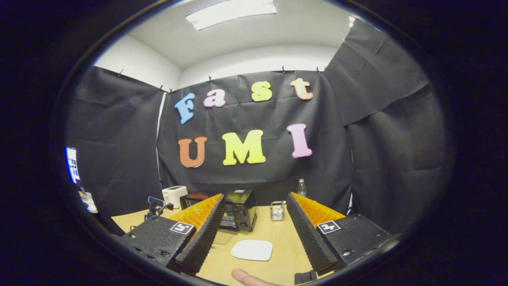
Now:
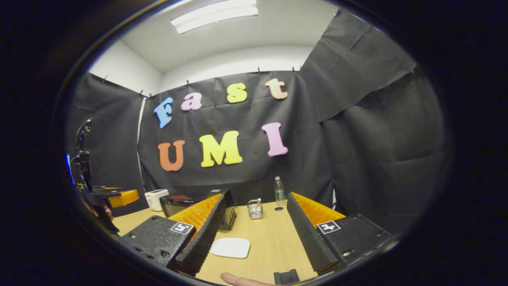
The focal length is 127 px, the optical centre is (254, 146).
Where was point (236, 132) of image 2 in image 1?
[260, 132]
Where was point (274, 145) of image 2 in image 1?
[299, 146]
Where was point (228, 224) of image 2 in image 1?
[250, 226]
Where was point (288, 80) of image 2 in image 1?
[313, 81]
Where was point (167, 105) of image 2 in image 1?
[189, 100]
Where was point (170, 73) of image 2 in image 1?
[190, 68]
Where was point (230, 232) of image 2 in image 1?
[251, 233]
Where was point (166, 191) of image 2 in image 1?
[184, 188]
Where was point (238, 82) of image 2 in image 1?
[263, 81]
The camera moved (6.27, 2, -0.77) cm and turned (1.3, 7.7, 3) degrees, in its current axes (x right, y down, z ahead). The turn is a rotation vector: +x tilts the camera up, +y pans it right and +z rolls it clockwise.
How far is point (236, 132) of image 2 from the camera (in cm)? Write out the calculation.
Match in image 1: (260, 132)
Lens distortion: small
Corrected for the turn = (260, 132) rotated by (-1.3, -7.7, -3) degrees = (242, 135)
Shift in x = 242 - 236 = 6 px, too small to triangulate
Depth by eye ~ 110.6 cm
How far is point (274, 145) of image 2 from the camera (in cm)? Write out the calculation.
Match in image 1: (299, 146)
Lens distortion: small
Corrected for the turn = (299, 146) rotated by (-1.3, -7.7, -3) degrees = (281, 147)
Shift in x = 281 - 274 = 7 px, too small to triangulate
Depth by eye ~ 102.4 cm
